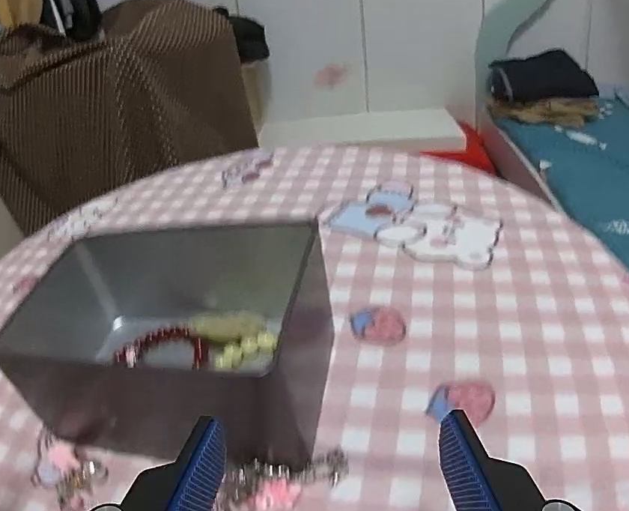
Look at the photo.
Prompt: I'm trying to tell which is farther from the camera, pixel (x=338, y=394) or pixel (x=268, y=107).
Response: Pixel (x=268, y=107).

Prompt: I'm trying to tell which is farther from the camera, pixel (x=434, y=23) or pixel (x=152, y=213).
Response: Pixel (x=434, y=23).

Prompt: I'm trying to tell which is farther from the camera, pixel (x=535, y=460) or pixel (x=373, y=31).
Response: Pixel (x=373, y=31).

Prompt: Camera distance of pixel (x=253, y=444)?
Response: Approximately 168 mm.

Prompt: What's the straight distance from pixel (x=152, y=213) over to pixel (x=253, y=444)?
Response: Approximately 290 mm.

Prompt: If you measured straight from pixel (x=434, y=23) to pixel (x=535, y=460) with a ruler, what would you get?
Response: Approximately 1517 mm.

